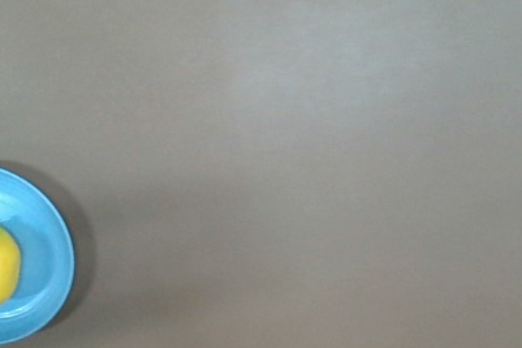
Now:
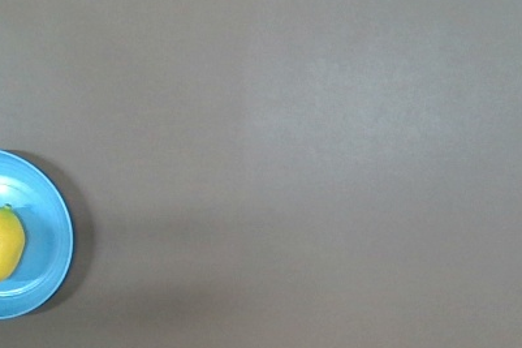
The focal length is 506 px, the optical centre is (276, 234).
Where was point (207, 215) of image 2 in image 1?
[208, 192]
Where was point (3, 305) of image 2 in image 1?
[11, 327]
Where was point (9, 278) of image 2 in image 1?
[12, 297]
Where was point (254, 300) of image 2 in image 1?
[273, 271]
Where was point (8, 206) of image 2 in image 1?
out of view
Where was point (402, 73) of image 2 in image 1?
[389, 2]
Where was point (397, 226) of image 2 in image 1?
[408, 167]
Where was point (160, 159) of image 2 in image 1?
[147, 141]
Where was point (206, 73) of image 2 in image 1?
[178, 38]
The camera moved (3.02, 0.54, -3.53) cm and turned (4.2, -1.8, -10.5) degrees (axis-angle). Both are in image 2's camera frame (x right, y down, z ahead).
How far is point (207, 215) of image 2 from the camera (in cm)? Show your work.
Match in image 1: (208, 192)
Lens distortion: small
With the camera's turn undone = (208, 192) rotated by (-4.2, 1.8, 10.5) degrees = (230, 219)
Parallax in x = 230 - 207 = 23 px
Pixels from centre = 230 - 276 = -46 px
Depth = (focal length · move right - pixels from centre · move ahead) / parallax = (506 · 3.02 - (-46) · (-3.53)) / 23 = (1528.12 - 162.38) / 23 = 1365.74 / 23 = 59.4 cm
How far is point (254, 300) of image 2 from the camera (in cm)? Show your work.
Match in image 1: (273, 271)
Lens distortion: small
With the camera's turn undone = (273, 271) rotated by (-4.2, 1.8, 10.5) degrees = (279, 309)
Parallax in x = 279 - 254 = 25 px
Pixels from centre = 279 - 276 = 3 px
Depth = (focal length · move right - pixels from centre · move ahead) / parallax = (506 · 3.02 - 3 · (-3.53)) / 25 = (1528.12 - (-10.59)) / 25 = 1538.71 / 25 = 61.5 cm
